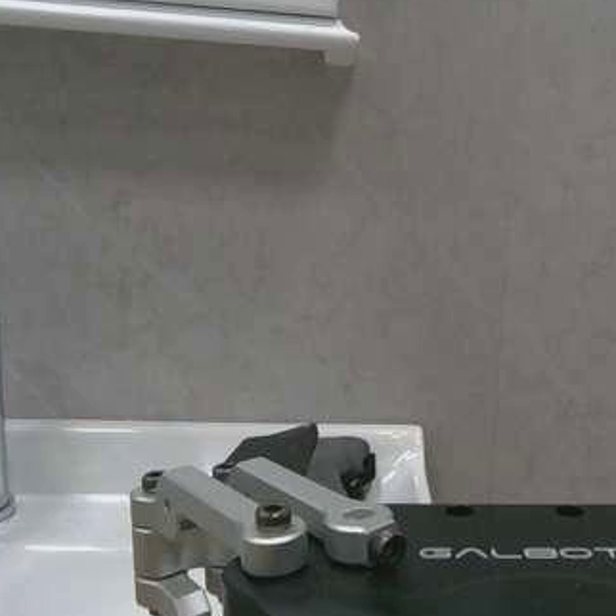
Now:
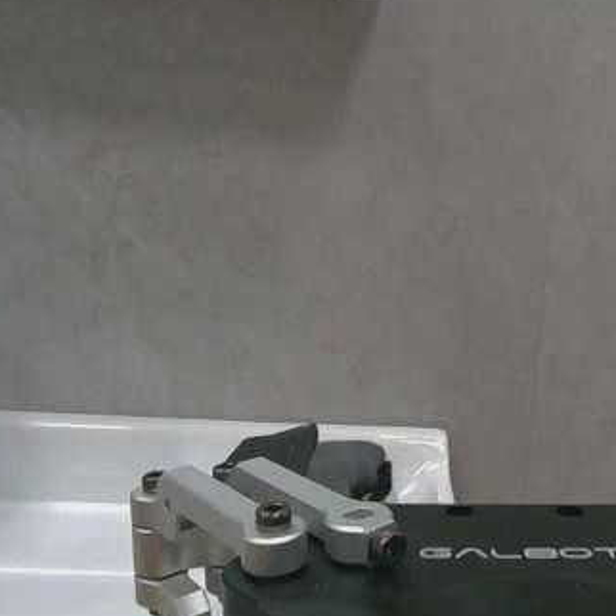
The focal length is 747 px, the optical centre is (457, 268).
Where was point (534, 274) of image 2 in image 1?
[493, 291]
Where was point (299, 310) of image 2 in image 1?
[294, 328]
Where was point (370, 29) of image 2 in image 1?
[346, 90]
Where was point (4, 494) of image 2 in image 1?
[51, 489]
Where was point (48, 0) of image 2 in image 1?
[78, 77]
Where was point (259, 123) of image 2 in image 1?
[255, 172]
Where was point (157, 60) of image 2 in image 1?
[169, 122]
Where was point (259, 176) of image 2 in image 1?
[257, 217]
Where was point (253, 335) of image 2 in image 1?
[256, 350]
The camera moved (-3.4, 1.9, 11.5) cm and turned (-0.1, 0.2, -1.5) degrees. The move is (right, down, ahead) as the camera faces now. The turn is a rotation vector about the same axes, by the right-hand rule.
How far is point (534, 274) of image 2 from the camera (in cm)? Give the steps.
In image 1: (493, 291)
Lens distortion: small
With the camera's turn undone = (493, 291) rotated by (0.1, -0.2, 1.5) degrees = (490, 291)
Parallax in x = 490 - 534 = -44 px
Pixels from centre = 490 - 457 = 33 px
Depth = (focal length * move right - pixels from centre * move ahead) / parallax = (747 * (-3.4) - 33 * 11.5) / (-44) = (-2539.8 - 379.5) / (-44) = -2919.3 / (-44) = 66.3 cm
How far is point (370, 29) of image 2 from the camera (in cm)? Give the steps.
In image 1: (346, 90)
Lens distortion: small
With the camera's turn undone = (346, 90) rotated by (0.1, -0.2, 1.5) degrees = (348, 86)
Parallax in y = 86 - 29 = 57 px
Pixels from centre = 86 - 268 = -182 px
Depth = (focal length * move down - pixels from centre * move ahead) / parallax = (747 * 1.9 - (-182) * 11.5) / 57 = (1419.3 - (-2093)) / 57 = 3512.3 / 57 = 61.6 cm
